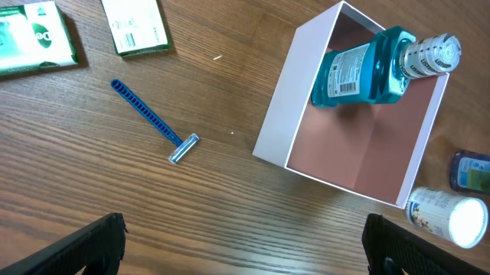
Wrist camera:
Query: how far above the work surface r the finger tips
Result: approx. 229 mm
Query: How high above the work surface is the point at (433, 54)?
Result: approx. 170 mm
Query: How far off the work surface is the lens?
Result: approx. 316 mm
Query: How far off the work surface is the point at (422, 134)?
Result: approx. 84 mm
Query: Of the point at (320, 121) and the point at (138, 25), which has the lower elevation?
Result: the point at (320, 121)
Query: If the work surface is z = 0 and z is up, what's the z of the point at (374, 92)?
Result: approx. 111 mm
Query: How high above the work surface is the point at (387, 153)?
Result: approx. 41 mm
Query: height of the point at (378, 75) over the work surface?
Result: approx. 118 mm
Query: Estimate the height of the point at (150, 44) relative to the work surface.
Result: approx. 27 mm
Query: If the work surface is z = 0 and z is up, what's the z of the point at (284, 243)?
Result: approx. 0 mm
